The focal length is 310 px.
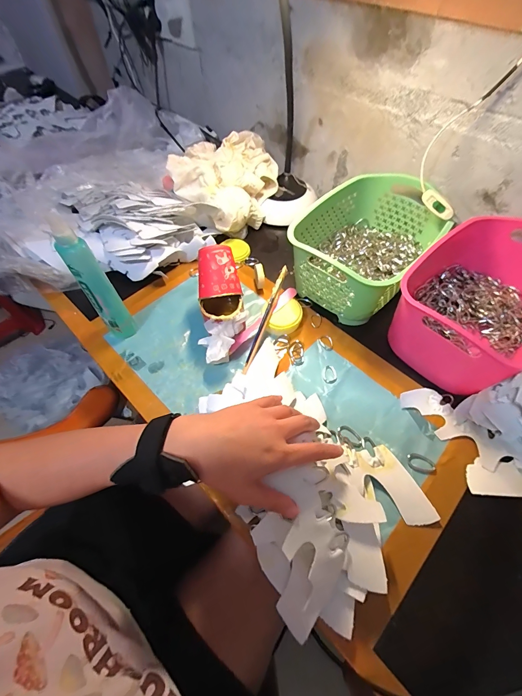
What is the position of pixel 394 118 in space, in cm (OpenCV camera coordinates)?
(22.6, -38.9, 52.8)

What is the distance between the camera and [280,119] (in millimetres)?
684

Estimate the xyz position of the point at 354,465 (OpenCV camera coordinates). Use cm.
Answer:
(11.6, 14.6, 38.7)

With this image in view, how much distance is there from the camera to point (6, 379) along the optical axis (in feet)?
3.337

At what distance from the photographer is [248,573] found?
403 millimetres

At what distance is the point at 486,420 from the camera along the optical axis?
16.37 inches

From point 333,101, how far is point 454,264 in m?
0.370

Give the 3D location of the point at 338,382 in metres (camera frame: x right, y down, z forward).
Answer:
(0.119, 0.053, 0.477)

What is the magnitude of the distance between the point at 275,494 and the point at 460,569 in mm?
286

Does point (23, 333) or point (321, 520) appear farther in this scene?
point (23, 333)

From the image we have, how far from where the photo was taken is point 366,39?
1.533 ft

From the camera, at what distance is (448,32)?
408mm

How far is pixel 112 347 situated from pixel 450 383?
0.521 meters

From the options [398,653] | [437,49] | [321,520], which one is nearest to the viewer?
[321,520]

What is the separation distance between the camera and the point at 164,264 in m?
0.611

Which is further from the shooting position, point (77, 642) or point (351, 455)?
point (351, 455)

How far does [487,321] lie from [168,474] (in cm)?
54.4

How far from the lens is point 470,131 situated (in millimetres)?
465

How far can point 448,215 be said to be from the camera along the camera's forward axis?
1.604 ft

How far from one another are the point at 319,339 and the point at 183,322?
0.236 m

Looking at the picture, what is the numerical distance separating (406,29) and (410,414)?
1.757 ft

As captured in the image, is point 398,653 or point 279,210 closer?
point 398,653

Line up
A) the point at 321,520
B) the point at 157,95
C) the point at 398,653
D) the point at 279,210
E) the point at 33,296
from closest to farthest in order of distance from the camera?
the point at 321,520, the point at 398,653, the point at 279,210, the point at 157,95, the point at 33,296
